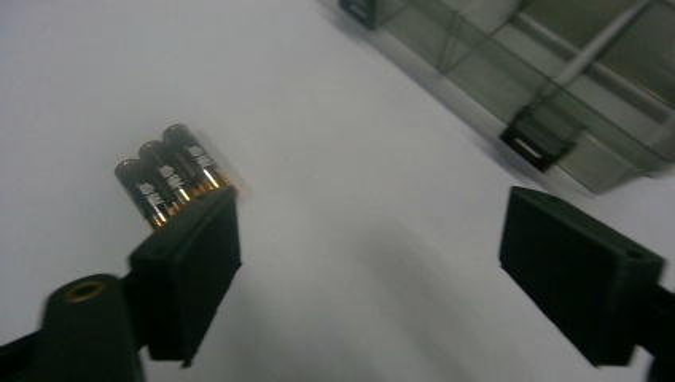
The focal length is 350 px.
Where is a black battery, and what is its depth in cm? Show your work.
Location: (209, 177)
Edges: (186, 167), (206, 151)
Size in pixels = sqrt((206 - 186)^2 + (167 - 151)^2) = 26 px
Real size: about 1.2 cm
Distance from the camera = focal length * real size / size in pixels = 350 * 1.2 / 26 = 16.2 cm
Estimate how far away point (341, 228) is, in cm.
16.4
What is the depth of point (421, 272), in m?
0.155
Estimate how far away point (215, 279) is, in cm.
8.0
